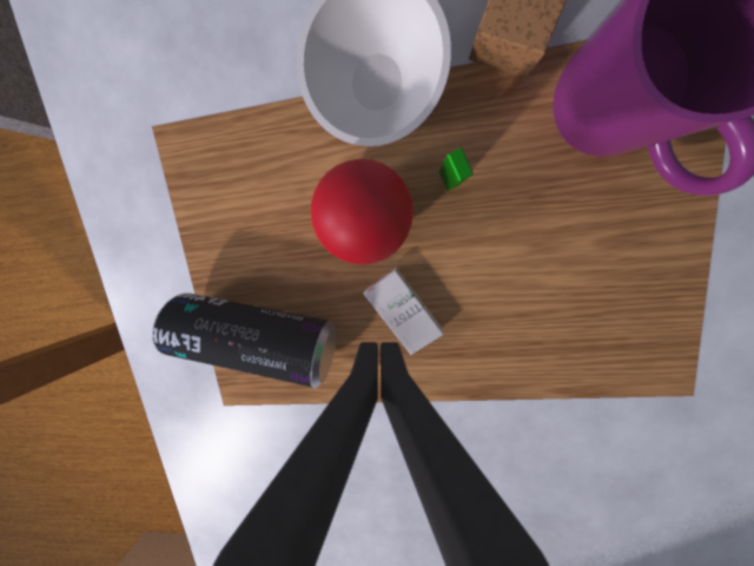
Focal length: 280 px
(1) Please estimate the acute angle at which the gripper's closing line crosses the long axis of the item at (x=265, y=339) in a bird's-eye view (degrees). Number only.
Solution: 9
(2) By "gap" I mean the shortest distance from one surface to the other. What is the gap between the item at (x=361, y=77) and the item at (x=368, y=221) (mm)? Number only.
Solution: 10
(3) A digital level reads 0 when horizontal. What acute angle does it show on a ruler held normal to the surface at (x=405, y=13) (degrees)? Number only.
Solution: 42
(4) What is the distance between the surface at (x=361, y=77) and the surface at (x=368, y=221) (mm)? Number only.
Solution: 121
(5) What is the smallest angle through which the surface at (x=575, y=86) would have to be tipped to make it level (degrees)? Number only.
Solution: 89
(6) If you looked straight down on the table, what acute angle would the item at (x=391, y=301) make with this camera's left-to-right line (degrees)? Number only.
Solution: 52
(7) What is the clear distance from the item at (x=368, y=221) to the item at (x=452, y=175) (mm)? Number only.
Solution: 26
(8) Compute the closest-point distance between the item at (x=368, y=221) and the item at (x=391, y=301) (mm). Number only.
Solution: 17
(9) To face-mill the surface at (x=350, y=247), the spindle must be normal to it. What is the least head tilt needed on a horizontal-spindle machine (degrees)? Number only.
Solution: 53
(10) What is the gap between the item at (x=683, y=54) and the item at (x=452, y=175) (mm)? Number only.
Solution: 73
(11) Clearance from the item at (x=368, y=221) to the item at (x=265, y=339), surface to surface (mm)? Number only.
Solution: 54
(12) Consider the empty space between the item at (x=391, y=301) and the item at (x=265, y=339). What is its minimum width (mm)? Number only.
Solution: 35
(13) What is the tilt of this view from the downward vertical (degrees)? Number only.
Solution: 15
